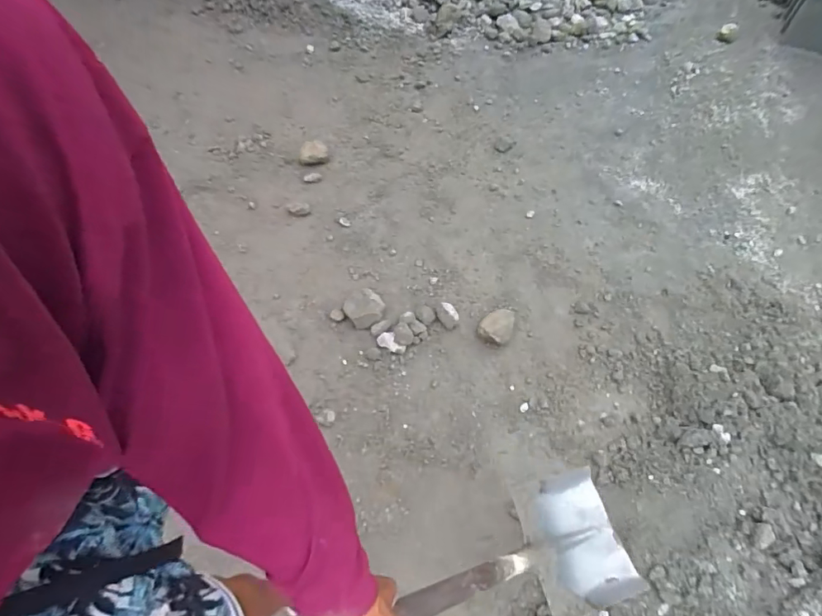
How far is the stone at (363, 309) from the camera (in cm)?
134.1
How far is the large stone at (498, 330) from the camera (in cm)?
133.9
